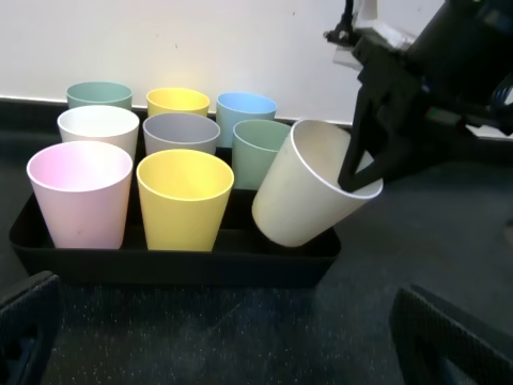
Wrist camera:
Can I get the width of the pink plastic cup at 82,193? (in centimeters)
6.5 cm

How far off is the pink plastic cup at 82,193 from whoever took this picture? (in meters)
0.229 m

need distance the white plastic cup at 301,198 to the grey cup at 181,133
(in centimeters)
15.5 cm

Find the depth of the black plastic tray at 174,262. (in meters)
0.262 m

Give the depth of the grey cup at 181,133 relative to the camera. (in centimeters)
34.4 cm

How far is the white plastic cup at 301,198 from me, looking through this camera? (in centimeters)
23.5 cm

